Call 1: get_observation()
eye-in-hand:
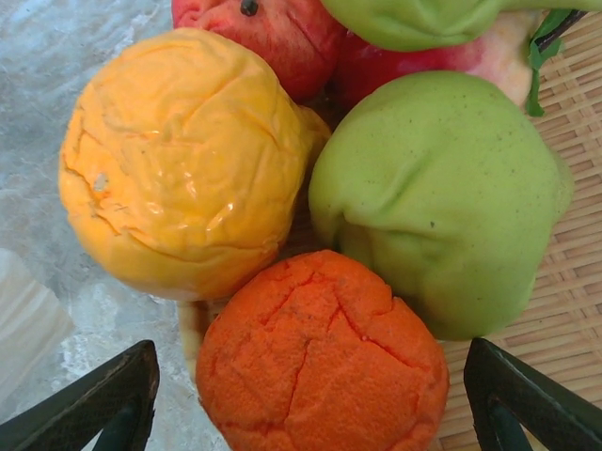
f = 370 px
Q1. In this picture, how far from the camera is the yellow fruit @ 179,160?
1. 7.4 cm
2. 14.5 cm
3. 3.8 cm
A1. 1

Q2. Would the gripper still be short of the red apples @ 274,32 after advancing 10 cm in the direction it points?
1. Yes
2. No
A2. 2

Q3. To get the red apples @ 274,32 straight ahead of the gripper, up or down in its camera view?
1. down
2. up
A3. 2

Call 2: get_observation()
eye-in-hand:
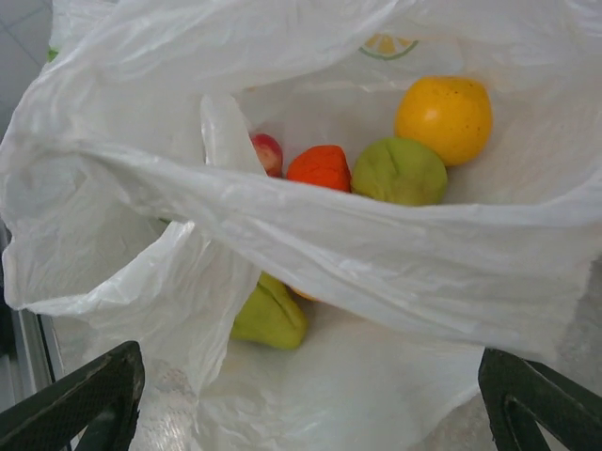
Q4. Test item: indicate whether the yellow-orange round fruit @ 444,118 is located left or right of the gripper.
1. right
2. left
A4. 1

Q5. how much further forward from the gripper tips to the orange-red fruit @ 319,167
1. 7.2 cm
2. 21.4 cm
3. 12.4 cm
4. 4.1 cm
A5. 2

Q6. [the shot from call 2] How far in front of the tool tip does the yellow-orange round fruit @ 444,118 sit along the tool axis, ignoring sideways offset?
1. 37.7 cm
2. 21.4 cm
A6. 2

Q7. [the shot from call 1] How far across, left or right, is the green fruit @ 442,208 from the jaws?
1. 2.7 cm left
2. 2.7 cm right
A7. 2

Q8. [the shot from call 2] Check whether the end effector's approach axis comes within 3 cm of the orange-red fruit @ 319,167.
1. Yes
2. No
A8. 1

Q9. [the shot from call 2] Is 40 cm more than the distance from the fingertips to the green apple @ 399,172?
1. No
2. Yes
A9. 2

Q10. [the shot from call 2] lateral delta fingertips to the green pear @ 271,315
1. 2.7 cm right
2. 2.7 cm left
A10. 2

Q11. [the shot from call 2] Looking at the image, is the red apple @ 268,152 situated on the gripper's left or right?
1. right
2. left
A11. 2

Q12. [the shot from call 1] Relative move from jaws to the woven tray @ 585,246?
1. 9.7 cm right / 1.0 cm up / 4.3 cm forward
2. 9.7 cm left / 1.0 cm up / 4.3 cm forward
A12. 1

